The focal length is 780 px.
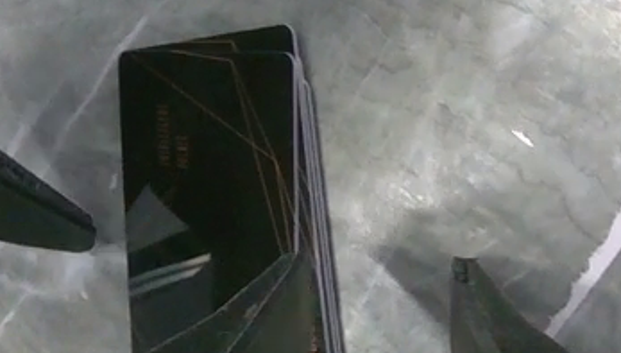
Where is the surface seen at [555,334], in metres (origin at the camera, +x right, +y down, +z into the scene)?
(0.046, 0.030, 0.142)

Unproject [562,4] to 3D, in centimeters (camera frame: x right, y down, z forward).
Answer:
(4.5, -3.0, 13.3)

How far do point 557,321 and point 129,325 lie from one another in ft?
0.39

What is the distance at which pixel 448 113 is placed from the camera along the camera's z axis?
0.15m

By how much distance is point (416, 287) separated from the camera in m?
0.16

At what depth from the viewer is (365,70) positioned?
0.16 metres

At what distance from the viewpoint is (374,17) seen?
0.512ft

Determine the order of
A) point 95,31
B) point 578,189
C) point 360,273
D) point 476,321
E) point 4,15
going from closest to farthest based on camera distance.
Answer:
point 476,321 < point 578,189 < point 360,273 < point 95,31 < point 4,15

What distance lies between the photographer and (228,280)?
0.612 feet

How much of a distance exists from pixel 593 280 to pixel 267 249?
0.243 feet

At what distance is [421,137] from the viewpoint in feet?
0.50

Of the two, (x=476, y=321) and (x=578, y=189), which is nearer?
(x=476, y=321)

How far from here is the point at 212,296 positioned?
0.624ft

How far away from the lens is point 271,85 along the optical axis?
0.17m

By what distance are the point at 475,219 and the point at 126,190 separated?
0.09m

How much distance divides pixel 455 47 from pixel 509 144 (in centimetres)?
2.1

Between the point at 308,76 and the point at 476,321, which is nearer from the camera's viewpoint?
the point at 476,321

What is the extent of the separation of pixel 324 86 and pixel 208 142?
0.03 meters

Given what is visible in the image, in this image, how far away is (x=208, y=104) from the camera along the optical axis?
0.18 metres

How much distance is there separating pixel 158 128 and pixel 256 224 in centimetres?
3.5

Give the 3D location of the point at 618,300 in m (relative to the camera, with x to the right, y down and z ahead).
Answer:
(0.055, 0.022, 0.134)

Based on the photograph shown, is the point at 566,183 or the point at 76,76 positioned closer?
the point at 566,183

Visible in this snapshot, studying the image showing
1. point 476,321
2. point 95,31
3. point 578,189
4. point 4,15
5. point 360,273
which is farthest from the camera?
point 4,15
